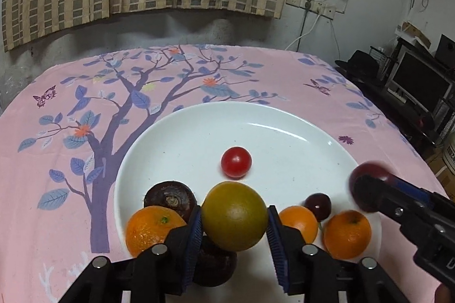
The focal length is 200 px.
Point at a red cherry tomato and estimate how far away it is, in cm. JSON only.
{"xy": [235, 162], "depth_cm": 19.2}
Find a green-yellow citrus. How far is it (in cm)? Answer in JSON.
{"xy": [234, 220], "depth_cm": 10.5}
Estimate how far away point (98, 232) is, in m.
0.143
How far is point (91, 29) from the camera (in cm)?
61.4
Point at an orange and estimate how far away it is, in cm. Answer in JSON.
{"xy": [151, 230], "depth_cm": 10.5}
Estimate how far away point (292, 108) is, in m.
0.336
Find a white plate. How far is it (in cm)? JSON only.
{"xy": [184, 123], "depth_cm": 22.5}
